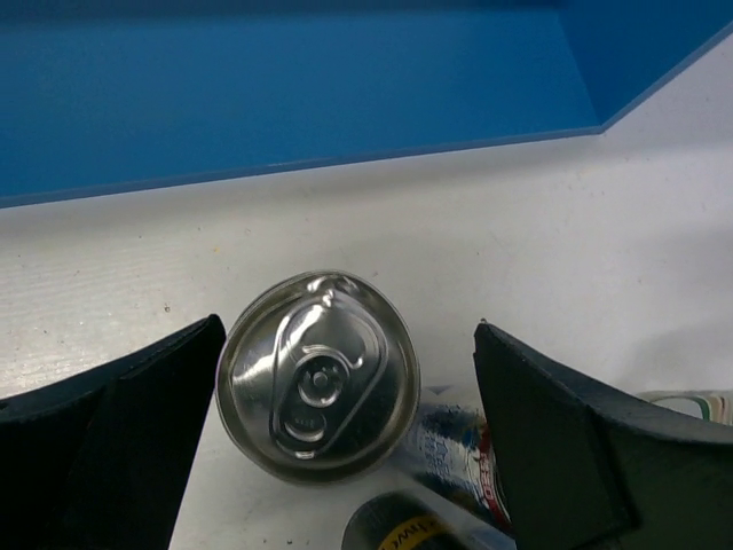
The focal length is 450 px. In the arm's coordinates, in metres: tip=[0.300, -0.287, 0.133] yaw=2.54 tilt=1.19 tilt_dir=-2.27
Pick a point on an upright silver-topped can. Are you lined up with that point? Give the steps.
Upright silver-topped can: at (316, 376)
Where the gripper would land if lowered vertically: (347, 331)
Gap right in the image ≈ -0.014 m
Gap up in the image ≈ -0.017 m
Image right, in the arm's axes = (cos(yaw), sin(yaw)) = (cos(2.54), sin(2.54)) = (-0.824, 0.566)
Image up, in the arm's axes = (-sin(yaw), cos(yaw)) = (-0.566, -0.824)
Move = gap right * image right + gap up * image up = -0.014 * (-0.824, 0.566) + (-0.017) * (-0.566, -0.824) = (0.021, 0.006) m
Goal = tip + move = (0.300, -0.287) + (0.021, 0.006) = (0.321, -0.281) m
Length of the move = sqrt(0.021^2 + 0.006^2) = 0.022 m
Lined up (within 0.02 m)? 0.022 >= 0.02, so no
